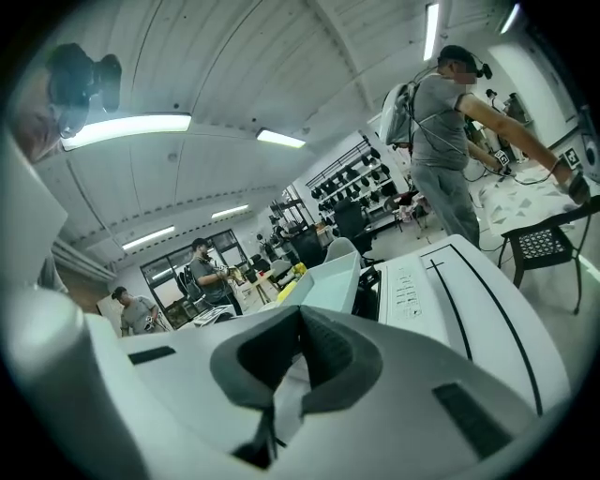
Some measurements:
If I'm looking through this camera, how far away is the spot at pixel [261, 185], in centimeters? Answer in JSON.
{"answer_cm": 388.6}
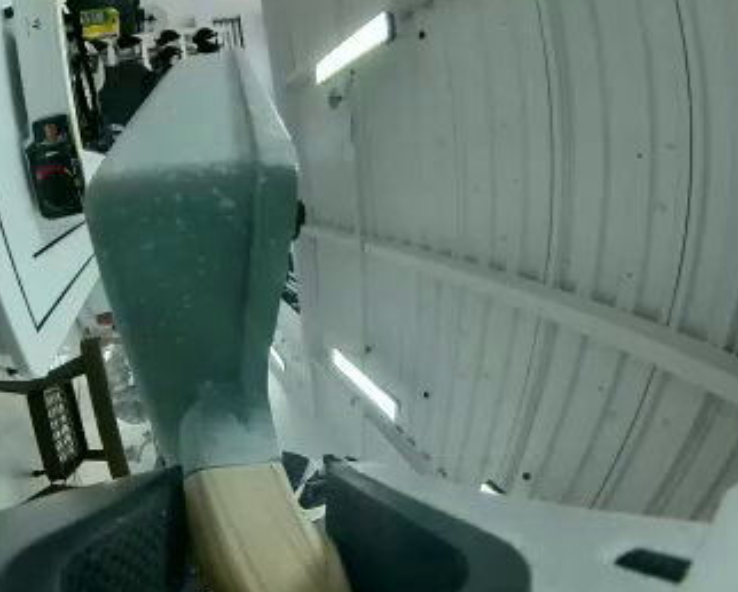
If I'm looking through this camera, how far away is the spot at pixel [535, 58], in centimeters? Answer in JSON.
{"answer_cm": 166.3}
